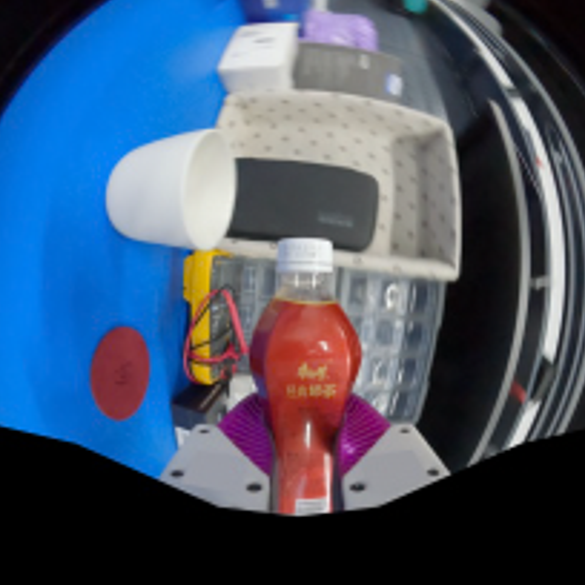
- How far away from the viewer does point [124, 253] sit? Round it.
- Roughly 17 cm
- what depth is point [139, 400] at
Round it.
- Roughly 20 cm
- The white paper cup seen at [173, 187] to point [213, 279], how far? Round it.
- Roughly 20 cm
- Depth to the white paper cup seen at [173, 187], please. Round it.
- Roughly 12 cm
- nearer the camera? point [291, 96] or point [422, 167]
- Point [291, 96]
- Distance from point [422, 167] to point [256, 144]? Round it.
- Roughly 28 cm
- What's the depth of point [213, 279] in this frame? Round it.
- Roughly 31 cm
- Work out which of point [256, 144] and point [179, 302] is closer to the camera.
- Point [179, 302]
